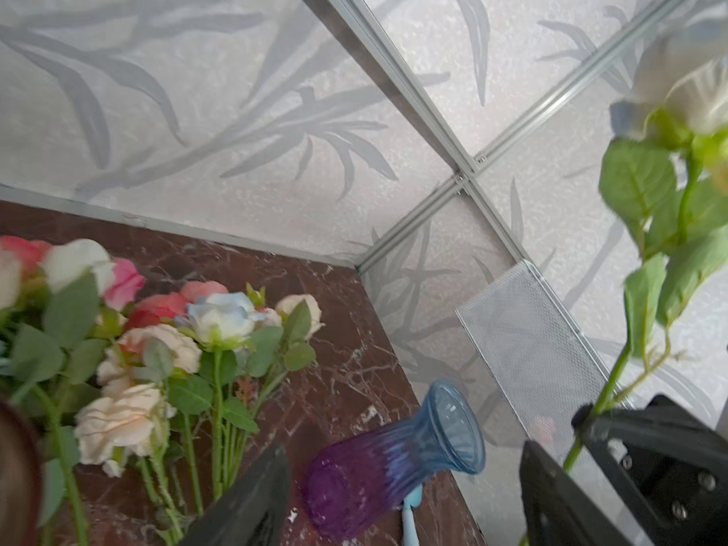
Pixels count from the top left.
distance the purple vase near <382, 479> and pixel <128, 460>
(A) 25.3 cm
(B) 48.2 cm
Answer: A
Let me know the depth of pixel <328, 65>.
(A) 46.2 cm
(B) 98.8 cm
(C) 31.6 cm
(D) 67.5 cm
Answer: A
does the purple vase near <382, 479> sit further than 22 cm away from the lens
(A) No
(B) Yes
Answer: B
Checking: how far is pixel <267, 50> from my camera right now?
(A) 62.3 cm
(B) 27.9 cm
(C) 41.7 cm
(D) 18.7 cm
Answer: C
How far away from the viewer does pixel <631, 532> sit?
(A) 28.7 cm
(B) 57.5 cm
Answer: B
